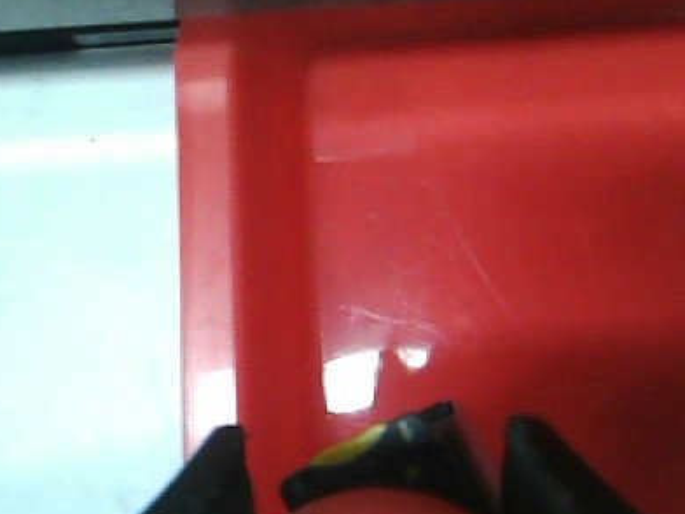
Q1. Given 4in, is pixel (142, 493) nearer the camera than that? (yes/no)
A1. No

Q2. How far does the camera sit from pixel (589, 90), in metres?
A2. 0.21m

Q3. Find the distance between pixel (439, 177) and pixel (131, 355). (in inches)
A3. 3in

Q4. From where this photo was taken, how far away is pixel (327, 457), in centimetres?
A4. 12cm

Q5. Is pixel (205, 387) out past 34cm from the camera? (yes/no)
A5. No

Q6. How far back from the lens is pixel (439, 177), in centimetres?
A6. 21cm

